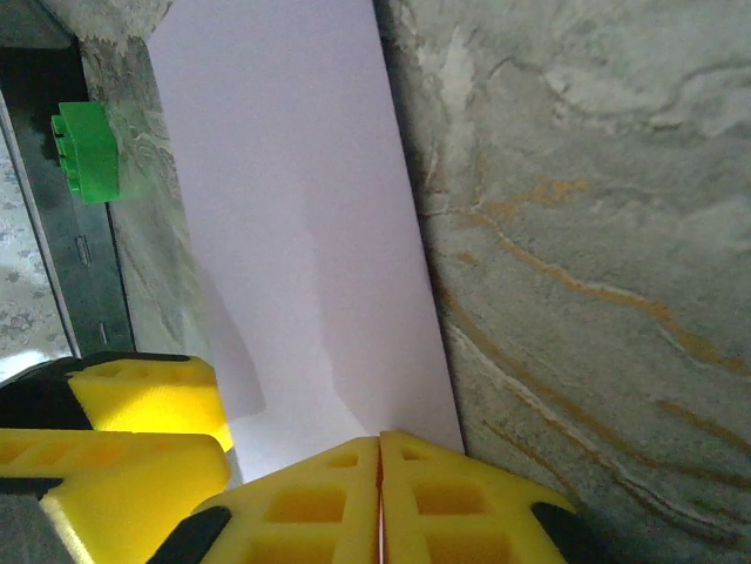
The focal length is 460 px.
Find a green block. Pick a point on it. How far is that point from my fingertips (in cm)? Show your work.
Where the fingertips would meet: at (382, 456), depth ≈ 9.3 cm
Green block: at (85, 140), depth ≈ 23.8 cm
Forward = object depth - fingertip depth = 23.8 - 9.3 = 14.5 cm
Right of the fingertips ≈ -15.4 cm
Down from the fingertips ≈ -11.0 cm
Distance = sqrt(forward^2 + right^2 + down^2) = sqrt(14.5^2 + (-15.4)^2 + (-11.0)^2) = 23.8 cm
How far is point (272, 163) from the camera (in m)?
0.107
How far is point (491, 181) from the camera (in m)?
0.061
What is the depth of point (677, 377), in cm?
4.8
